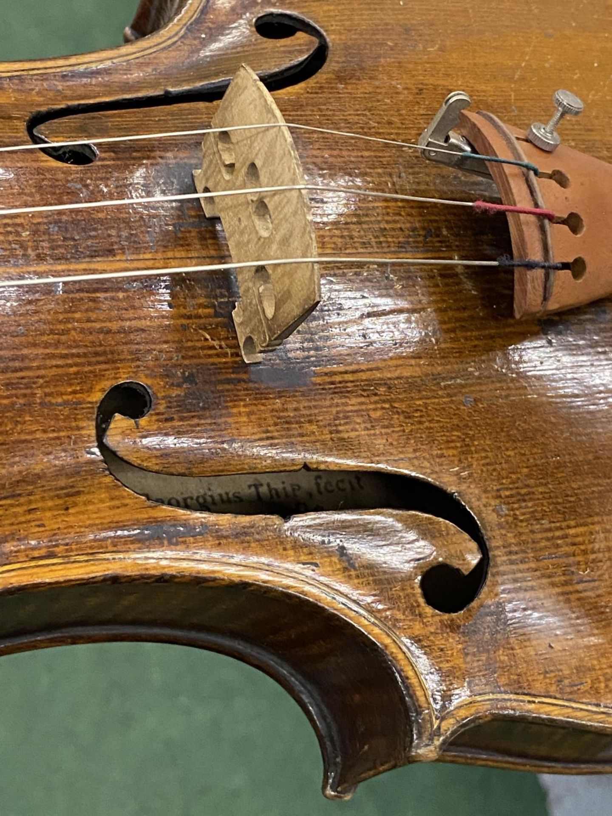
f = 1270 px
- How long is the f-hole at column 298, row 496 at its longest point?
- ~6.8 cm
- Need to know how long the wooden violin bridge at column 259, row 214 is before moving on.
- ~4.3 cm
